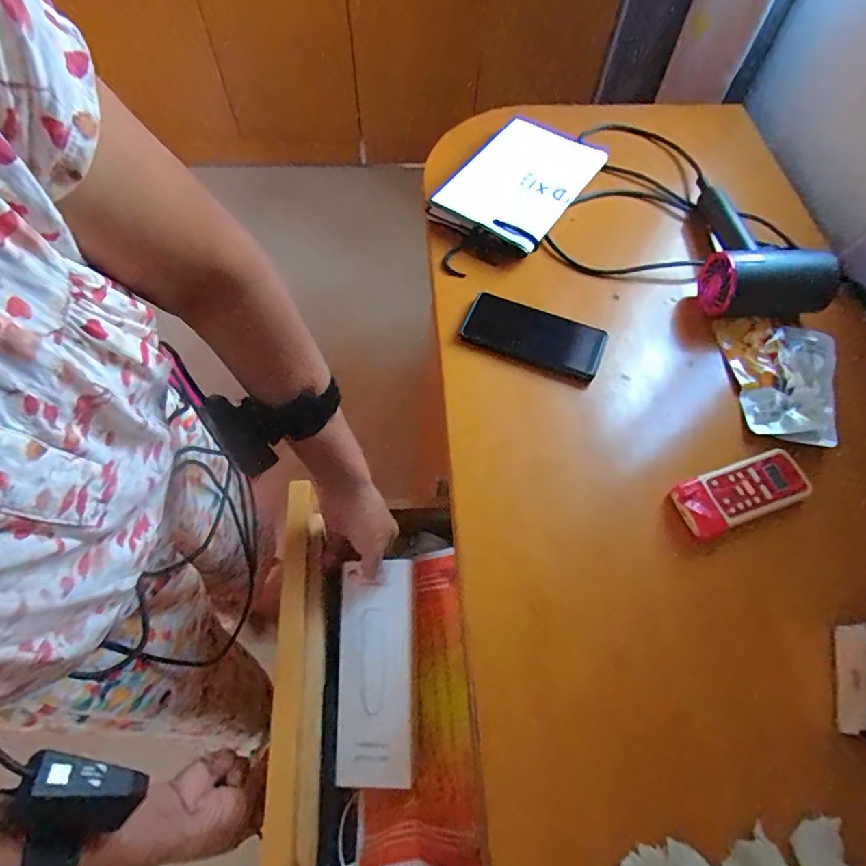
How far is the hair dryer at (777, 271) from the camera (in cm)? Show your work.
Edges: (697, 275), (841, 274)
Real size parallel to the image plane ≈ 17.9 cm
Size in pixels = √((841 − 697)² + (275 − 274)²) = 144 px
Focal length ≈ 510 px
Depth = focal length × real size ÷ size in pixels = 510 × 17.9 ÷ 144 = 63.4 cm
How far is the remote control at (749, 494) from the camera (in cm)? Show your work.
Edges: (680, 517), (799, 466)
Real size parallel to the image plane ≈ 12.7 cm
Size in pixels = √((799 − 680)² + (517 − 466)²) = 129 px
Depth = focal length × real size ÷ size in pixels = 510 × 12.7 ÷ 129 = 50.2 cm
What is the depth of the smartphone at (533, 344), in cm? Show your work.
Edges: (465, 315), (601, 361)
Real size parallel to the image plane ≈ 16.8 cm
Size in pixels = √((601 − 465)² + (361 − 315)²) = 144 px
Depth = focal length × real size ÷ size in pixels = 510 × 16.8 ÷ 144 = 59.5 cm
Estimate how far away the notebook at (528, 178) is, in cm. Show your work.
Edges: (430, 218), (608, 154)
Real size parallel to the image plane ≈ 25.7 cm
Size in pixels = √((608 − 430)² + (218 − 154)²) = 189 px
Depth = focal length × real size ÷ size in pixels = 510 × 25.7 ÷ 189 = 69.3 cm
